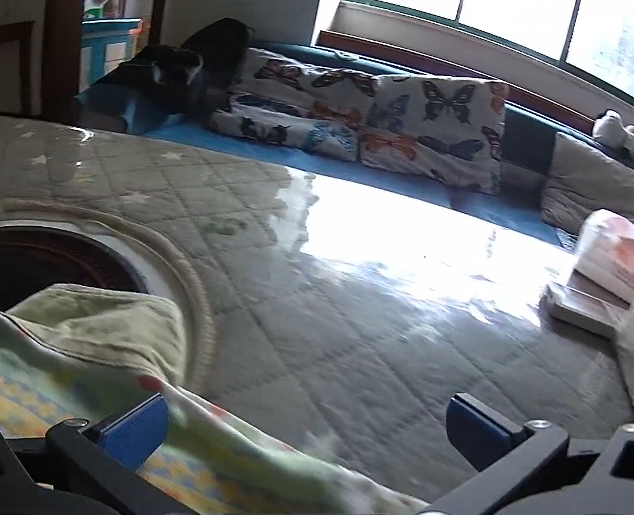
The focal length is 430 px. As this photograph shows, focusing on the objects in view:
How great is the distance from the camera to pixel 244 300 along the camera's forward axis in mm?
254

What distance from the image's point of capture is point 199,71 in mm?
1384

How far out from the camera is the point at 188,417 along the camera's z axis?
157 millimetres

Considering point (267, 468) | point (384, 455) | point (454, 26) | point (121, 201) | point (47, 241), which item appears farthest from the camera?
point (454, 26)

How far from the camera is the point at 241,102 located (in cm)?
163.8

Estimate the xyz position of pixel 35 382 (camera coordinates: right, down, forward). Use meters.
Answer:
(-0.119, 0.050, 0.148)

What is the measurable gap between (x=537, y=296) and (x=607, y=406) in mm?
124

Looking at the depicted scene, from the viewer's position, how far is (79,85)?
257.9 cm

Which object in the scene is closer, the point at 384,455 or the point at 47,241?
the point at 384,455

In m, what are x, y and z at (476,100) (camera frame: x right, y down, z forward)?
(0.644, -0.645, 1.594)

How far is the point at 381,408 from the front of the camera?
0.664 feet

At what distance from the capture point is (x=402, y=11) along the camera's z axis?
2.26 metres

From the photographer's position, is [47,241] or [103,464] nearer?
[103,464]

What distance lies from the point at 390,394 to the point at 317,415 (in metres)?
0.04

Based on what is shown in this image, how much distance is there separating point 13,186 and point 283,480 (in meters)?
0.36

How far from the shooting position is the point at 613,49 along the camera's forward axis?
6.627 feet

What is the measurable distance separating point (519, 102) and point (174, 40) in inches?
69.54

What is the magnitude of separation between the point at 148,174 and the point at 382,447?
1.064 ft

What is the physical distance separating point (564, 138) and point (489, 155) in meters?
0.39

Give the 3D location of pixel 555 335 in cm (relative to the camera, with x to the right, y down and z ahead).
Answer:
(18.2, 5.6, 29.0)

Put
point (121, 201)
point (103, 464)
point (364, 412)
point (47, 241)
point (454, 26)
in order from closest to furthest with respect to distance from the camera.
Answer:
point (103, 464), point (364, 412), point (47, 241), point (121, 201), point (454, 26)

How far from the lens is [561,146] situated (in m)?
1.62

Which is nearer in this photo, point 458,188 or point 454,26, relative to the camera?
point 458,188
